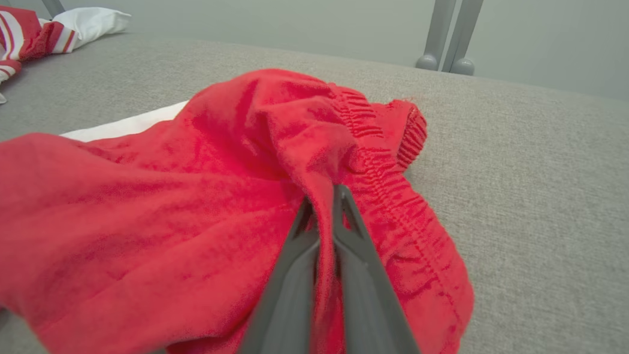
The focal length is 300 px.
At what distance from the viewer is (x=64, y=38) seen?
32.9cm

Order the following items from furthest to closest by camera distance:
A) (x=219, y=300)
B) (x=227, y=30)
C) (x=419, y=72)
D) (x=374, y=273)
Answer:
(x=227, y=30)
(x=419, y=72)
(x=219, y=300)
(x=374, y=273)

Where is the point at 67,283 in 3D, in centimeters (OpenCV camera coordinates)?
(-8.4, 3.7, 9.9)

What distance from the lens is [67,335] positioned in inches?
3.80

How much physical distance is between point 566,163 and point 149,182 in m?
0.244

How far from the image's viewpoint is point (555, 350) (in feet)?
0.391

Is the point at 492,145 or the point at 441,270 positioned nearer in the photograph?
the point at 441,270

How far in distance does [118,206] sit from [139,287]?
3.4cm

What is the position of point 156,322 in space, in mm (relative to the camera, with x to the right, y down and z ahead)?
(-50, 46, 93)

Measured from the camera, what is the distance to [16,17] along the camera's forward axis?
31.9 cm

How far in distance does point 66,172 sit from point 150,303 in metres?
0.068

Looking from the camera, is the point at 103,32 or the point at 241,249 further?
the point at 103,32

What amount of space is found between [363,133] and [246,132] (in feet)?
0.160

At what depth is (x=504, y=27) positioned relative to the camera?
0.494 m

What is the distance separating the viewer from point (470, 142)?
20.5cm

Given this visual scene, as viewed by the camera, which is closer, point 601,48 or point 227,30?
point 601,48

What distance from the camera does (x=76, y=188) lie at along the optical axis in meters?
0.114

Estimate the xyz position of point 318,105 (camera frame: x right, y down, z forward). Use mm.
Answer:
(2, -27, 109)

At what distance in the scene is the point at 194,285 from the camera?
0.096 metres

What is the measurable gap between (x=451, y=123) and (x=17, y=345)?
28.4 centimetres

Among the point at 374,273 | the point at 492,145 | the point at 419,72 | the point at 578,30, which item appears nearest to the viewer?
the point at 374,273

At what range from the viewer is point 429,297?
99 millimetres

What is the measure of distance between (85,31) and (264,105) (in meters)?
0.404
